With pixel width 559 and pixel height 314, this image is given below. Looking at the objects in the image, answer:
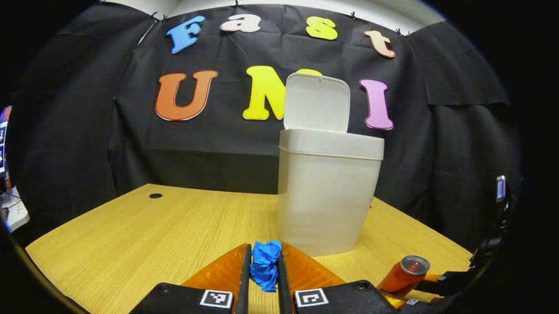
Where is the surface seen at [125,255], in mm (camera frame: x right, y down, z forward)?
(-284, 203, 182)

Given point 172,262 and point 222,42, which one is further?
point 222,42

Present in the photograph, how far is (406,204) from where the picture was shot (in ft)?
2.368

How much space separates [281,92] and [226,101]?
0.774ft

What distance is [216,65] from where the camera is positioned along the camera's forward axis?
2.219ft

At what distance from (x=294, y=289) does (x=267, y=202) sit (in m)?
0.520

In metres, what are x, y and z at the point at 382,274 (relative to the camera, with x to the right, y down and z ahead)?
(0.210, 0.246, 0.224)

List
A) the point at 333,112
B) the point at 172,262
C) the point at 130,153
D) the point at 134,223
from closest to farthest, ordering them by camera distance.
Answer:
the point at 172,262
the point at 134,223
the point at 333,112
the point at 130,153

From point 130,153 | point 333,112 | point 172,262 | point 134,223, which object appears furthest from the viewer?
point 130,153

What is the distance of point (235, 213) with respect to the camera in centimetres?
47.0

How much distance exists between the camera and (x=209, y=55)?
2.180 feet

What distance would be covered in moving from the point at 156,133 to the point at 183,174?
246 mm

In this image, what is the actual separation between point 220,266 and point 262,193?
0.604 m

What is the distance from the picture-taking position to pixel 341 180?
28.0 cm

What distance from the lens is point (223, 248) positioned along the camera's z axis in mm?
299

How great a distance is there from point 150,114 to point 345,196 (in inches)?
32.31

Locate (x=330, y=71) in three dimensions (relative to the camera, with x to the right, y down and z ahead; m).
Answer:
(0.250, -0.467, 0.737)

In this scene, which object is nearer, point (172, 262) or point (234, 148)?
point (172, 262)

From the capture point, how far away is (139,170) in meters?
0.633

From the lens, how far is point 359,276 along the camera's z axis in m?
0.228

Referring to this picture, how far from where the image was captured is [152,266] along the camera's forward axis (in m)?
0.188

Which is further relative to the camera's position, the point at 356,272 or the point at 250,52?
the point at 250,52

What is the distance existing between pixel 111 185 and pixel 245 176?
26.92 inches
